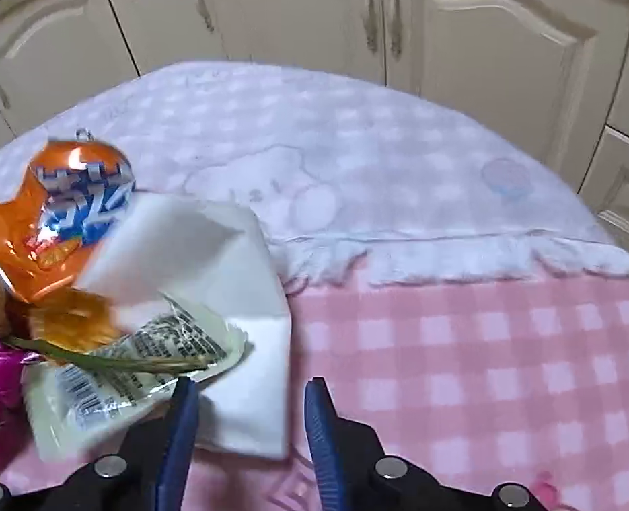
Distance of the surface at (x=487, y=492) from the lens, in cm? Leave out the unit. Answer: 11.3
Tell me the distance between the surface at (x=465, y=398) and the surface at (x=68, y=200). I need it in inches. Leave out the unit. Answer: 7.0
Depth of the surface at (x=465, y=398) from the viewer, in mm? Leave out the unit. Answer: 135
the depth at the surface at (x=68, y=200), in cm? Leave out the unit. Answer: 15.7
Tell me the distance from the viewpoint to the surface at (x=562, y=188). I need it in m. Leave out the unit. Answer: 0.193
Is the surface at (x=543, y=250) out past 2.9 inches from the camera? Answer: yes
